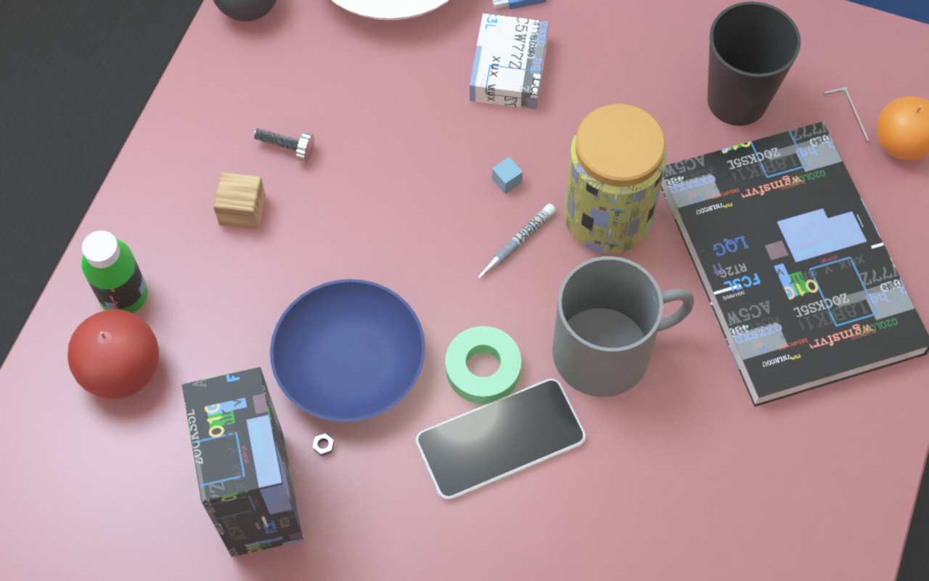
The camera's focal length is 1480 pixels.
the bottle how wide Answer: around 4 centimeters
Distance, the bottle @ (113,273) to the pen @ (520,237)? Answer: around 37 centimeters
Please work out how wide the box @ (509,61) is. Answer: around 7 centimeters
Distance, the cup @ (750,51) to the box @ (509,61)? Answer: around 24 centimeters
